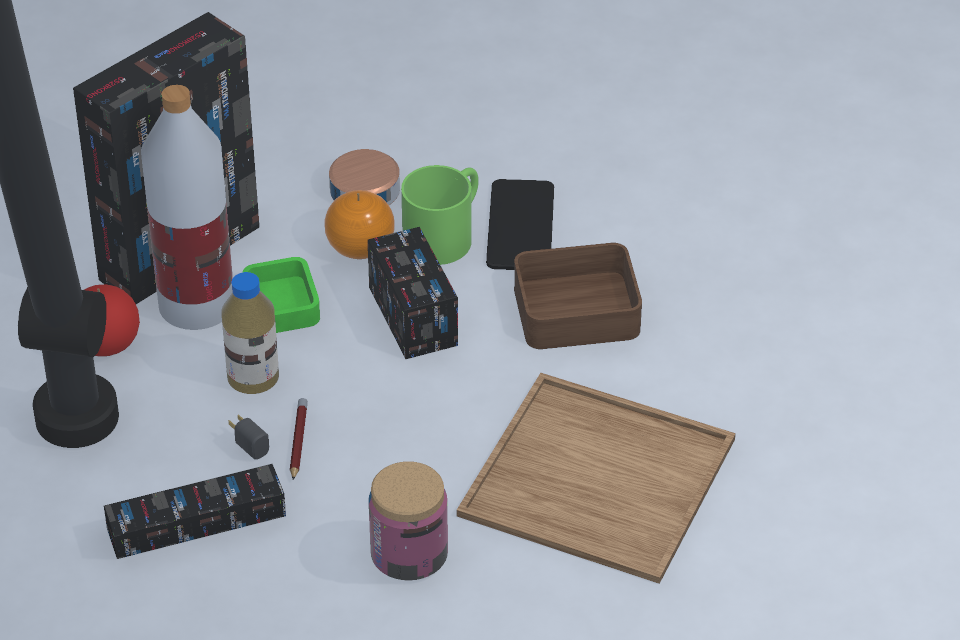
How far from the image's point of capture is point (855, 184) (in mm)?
3246

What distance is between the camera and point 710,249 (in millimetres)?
3161

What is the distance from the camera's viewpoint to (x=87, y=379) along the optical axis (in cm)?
288.9

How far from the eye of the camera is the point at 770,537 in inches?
111.42

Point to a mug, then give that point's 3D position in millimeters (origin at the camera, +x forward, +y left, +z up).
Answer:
[440,208], at (3184, 47, 133)

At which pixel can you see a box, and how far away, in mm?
[128, 122], 2921 mm

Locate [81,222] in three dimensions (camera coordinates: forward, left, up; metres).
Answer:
(3.196, 0.477, 0.117)

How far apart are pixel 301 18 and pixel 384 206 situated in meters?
0.47

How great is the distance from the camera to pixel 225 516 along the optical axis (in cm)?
281.9

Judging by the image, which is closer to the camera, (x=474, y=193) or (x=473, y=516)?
(x=473, y=516)

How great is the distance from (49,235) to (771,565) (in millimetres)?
823

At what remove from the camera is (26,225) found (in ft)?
8.80

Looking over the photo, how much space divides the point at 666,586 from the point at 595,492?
14.8 centimetres

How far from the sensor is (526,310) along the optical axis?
3017 mm

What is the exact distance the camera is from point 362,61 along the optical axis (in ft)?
11.23

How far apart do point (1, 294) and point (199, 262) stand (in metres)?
0.27

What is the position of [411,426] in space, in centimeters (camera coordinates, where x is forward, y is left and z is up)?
(294.9, 7.6, -11.8)

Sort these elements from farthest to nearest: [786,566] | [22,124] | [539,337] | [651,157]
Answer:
[651,157] → [539,337] → [786,566] → [22,124]

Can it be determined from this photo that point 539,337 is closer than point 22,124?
No
